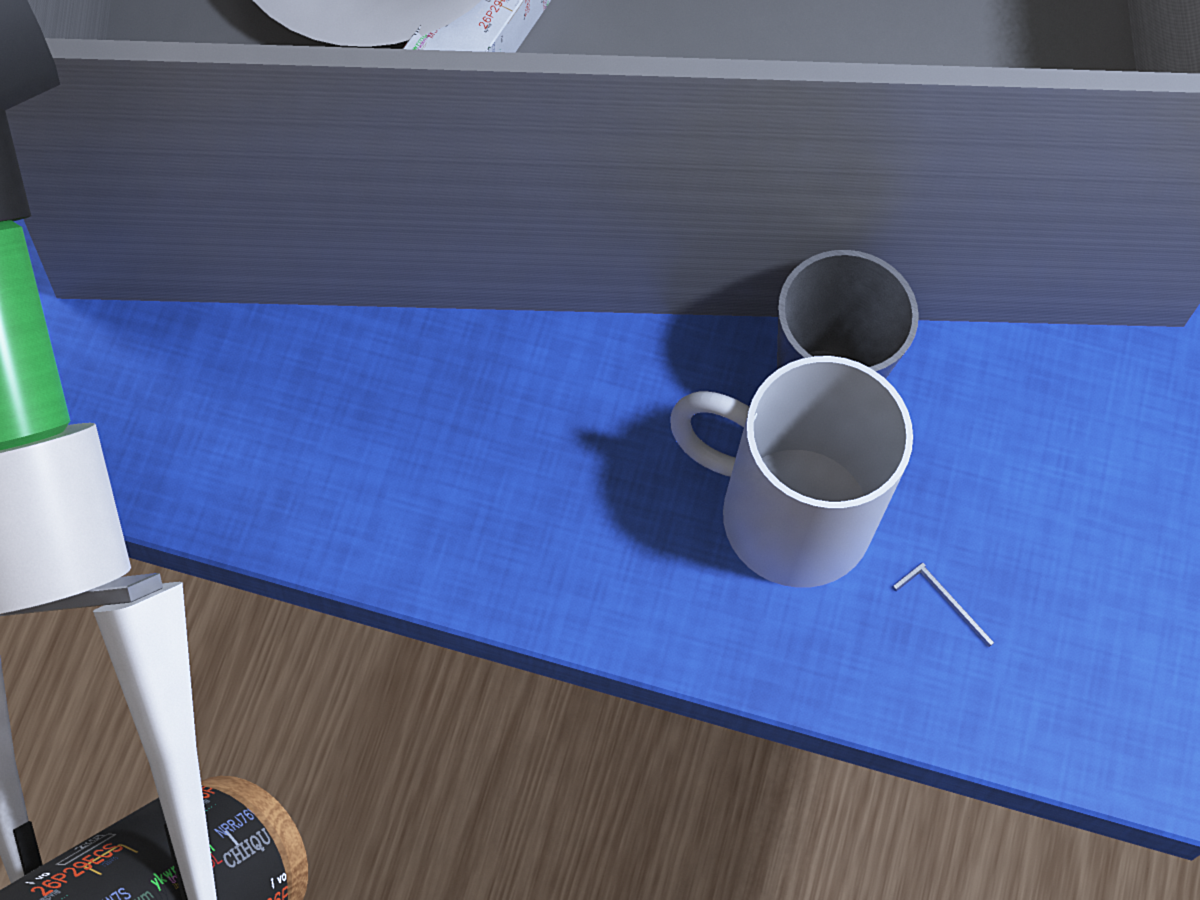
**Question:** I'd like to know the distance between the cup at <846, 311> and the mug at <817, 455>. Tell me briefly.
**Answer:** I get 7.5 centimetres.

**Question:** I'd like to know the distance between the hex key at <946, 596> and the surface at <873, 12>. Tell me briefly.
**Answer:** I get 35.4 centimetres.

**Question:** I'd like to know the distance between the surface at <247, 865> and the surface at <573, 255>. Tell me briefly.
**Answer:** I get 38.1 centimetres.

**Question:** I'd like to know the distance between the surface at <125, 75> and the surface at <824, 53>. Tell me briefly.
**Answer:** I get 43.2 centimetres.

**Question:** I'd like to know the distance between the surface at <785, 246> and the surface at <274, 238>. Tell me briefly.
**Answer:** I get 25.4 centimetres.

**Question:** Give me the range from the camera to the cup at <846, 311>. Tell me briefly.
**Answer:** Depth: 103.2 centimetres.

